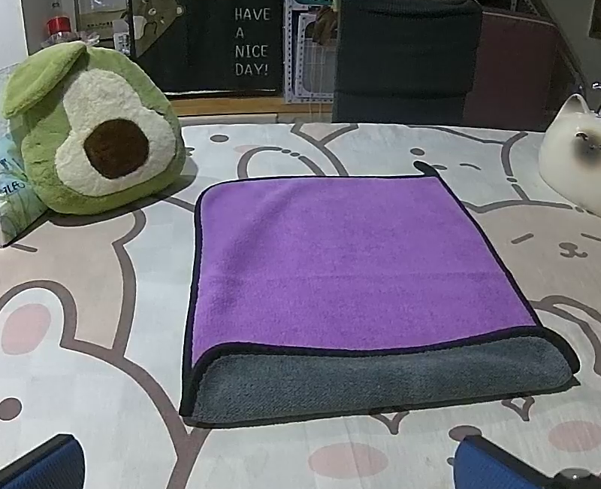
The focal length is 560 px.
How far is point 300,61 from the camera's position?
7.202 ft

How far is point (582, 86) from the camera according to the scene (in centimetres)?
234.3

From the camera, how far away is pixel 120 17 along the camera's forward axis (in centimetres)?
231.2

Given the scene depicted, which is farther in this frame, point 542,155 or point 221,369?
point 542,155

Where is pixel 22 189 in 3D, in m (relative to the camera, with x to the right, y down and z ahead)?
(-0.278, -0.062, 0.516)

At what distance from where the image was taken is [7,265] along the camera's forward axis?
0.491m

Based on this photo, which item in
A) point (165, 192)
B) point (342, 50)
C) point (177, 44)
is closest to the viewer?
point (165, 192)

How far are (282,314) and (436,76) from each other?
3.767 ft

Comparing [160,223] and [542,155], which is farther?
[542,155]

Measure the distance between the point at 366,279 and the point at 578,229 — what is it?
29.5cm

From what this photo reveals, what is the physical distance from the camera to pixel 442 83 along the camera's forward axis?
1.427 m

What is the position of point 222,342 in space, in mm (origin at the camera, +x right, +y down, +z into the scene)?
(-58, 73, 415)

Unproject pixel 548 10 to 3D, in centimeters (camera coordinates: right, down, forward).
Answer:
(107.4, -103.6, 211.9)

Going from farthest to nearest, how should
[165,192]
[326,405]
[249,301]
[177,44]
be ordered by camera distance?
[177,44]
[165,192]
[249,301]
[326,405]

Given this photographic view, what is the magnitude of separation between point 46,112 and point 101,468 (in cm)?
36.5

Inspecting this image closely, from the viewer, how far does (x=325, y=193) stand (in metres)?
0.615

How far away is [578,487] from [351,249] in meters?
0.445

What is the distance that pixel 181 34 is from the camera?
2.139 meters

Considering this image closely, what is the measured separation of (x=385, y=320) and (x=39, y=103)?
1.299ft

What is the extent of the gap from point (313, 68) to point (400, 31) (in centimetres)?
93.7

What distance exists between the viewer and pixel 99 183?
1.767ft

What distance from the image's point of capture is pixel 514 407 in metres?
0.381

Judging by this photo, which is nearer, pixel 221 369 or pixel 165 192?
pixel 221 369
